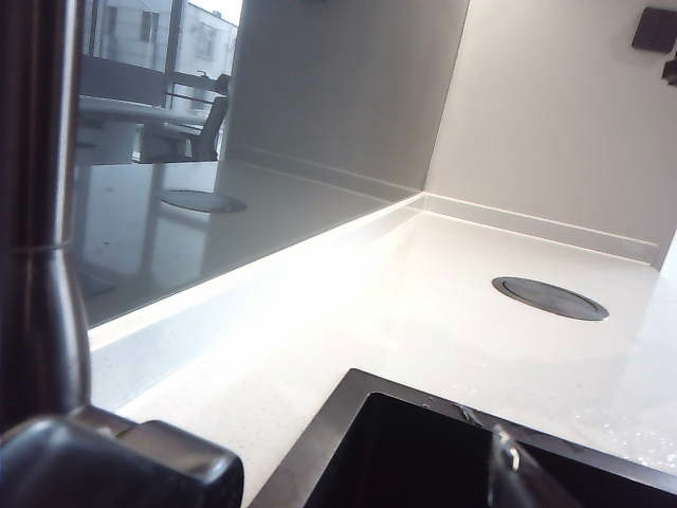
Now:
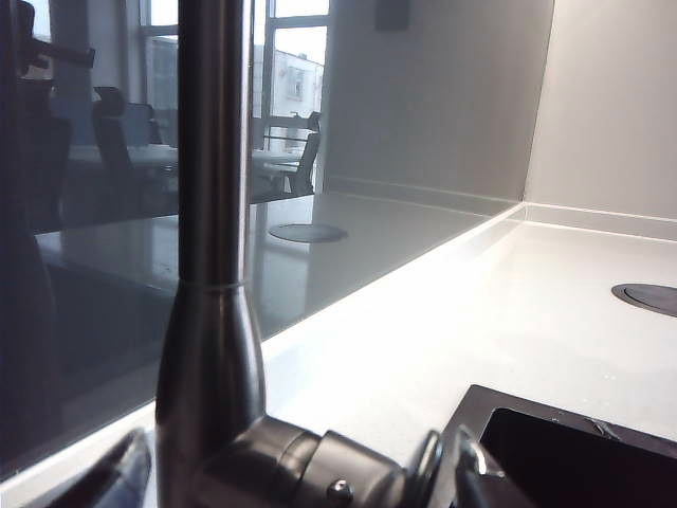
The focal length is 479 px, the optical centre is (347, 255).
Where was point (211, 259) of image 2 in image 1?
[16, 214]
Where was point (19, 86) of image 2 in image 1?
out of view
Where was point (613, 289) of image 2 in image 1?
[493, 281]
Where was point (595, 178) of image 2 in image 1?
[490, 176]
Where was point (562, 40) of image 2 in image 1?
[474, 39]
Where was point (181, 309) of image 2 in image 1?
out of view
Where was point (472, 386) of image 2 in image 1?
[350, 370]
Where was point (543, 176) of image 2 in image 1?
[444, 169]
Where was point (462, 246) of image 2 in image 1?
[361, 228]
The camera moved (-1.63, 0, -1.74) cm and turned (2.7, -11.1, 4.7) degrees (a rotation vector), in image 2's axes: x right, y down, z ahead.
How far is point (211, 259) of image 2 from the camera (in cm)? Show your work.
Match in image 1: (16, 214)
Lens distortion: small
Without the rotation = (16, 214) rotated by (-2.7, 11.1, -4.7) degrees = (138, 261)
Disparity in x = 138 - 211 = -73 px
Pixels from centre = 138 - 347 = -209 px
Depth = (focal length * move right - pixels from centre * move ahead) / disparity = (479 * (-1.63) - (-209) * (-1.74)) / (-73) = (-780.77 - 363.66) / (-73) = -1144.43 / (-73) = 15.7 cm
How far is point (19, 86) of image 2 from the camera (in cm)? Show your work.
Match in image 1: out of view, so can't triangulate
Estimated depth ~ 18.5 cm
